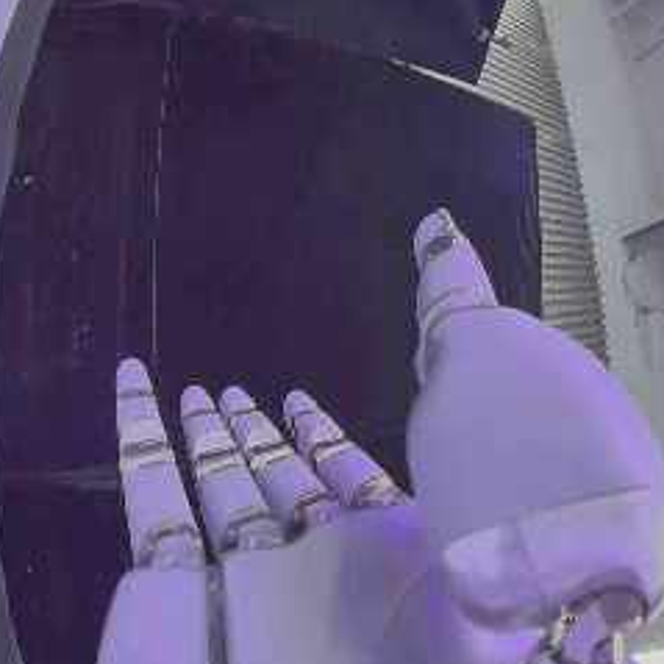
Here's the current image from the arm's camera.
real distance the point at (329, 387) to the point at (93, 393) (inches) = 20.7
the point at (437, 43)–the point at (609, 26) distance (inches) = 81.0
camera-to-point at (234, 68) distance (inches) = 30.4
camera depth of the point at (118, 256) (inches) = 29.8
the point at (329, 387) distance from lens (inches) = 33.8
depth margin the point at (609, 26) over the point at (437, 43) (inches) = 32.8
